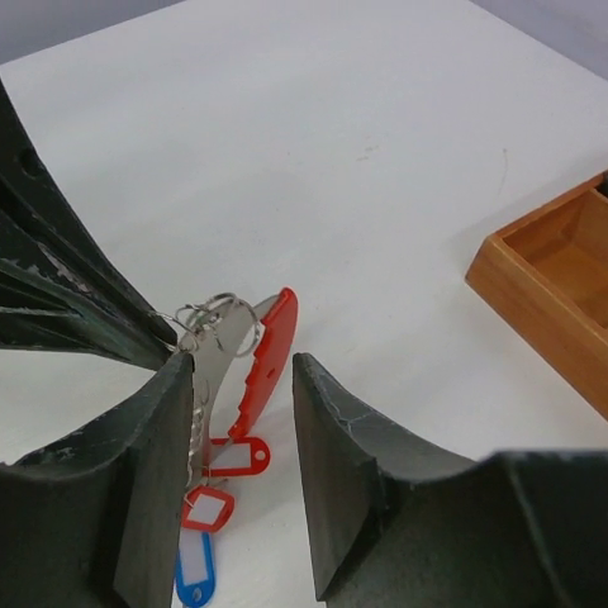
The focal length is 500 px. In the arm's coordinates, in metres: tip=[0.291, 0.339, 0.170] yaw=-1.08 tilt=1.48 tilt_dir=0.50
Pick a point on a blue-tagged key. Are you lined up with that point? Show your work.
Blue-tagged key: pixel (194, 560)
Going straight down, the gripper lands at: (256, 489)
Gap right in the image ≈ -0.034 m
Gap up in the image ≈ -0.036 m
Image right, in the arm's axes = (cos(yaw), sin(yaw)) = (cos(-1.08), sin(-1.08)) = (0.471, -0.882)
Image up, in the arm's axes = (-sin(yaw), cos(yaw)) = (0.882, 0.471)
Move = gap right × image right + gap up × image up = -0.034 × (0.471, -0.882) + (-0.036) × (0.882, 0.471) = (-0.048, 0.013) m
Target = tip + move = (0.291, 0.339) + (-0.048, 0.013) = (0.243, 0.352) m
Length of the move = √((-0.048)² + 0.013²) = 0.050 m
Lined up (within 0.02 m)? 0.050 ≥ 0.02, so no
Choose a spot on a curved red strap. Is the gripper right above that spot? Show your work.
Curved red strap: pixel (270, 355)
Going straight down, the gripper lands at: (256, 489)
Gap right in the image ≈ 0.009 m
Gap up in the image ≈ 0.038 m
Image right, in the arm's axes = (cos(yaw), sin(yaw)) = (cos(-1.08), sin(-1.08)) = (0.471, -0.882)
Image up, in the arm's axes = (-sin(yaw), cos(yaw)) = (0.882, 0.471)
Move = gap right × image right + gap up × image up = 0.009 × (0.471, -0.882) + 0.038 × (0.882, 0.471) = (0.038, 0.010) m
Target = tip + move = (0.291, 0.339) + (0.038, 0.010) = (0.329, 0.349) m
Length of the move = √(0.038² + 0.010²) = 0.039 m
Lined up (within 0.02 m)? 0.039 ≥ 0.02, so no
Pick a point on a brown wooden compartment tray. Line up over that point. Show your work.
Brown wooden compartment tray: pixel (566, 272)
Going straight down, the gripper lands at: (256, 489)
Gap right in the image ≈ 0.221 m
Gap up in the image ≈ 0.142 m
Image right, in the arm's axes = (cos(yaw), sin(yaw)) = (cos(-1.08), sin(-1.08)) = (0.471, -0.882)
Image up, in the arm's axes = (-sin(yaw), cos(yaw)) = (0.882, 0.471)
Move = gap right × image right + gap up × image up = 0.221 × (0.471, -0.882) + 0.142 × (0.882, 0.471) = (0.229, -0.128) m
Target = tip + move = (0.291, 0.339) + (0.229, -0.128) = (0.520, 0.211) m
Length of the move = √(0.229² + (-0.128)²) = 0.262 m
Already lined up (within 0.02 m)? 0.262 ≥ 0.02, so no
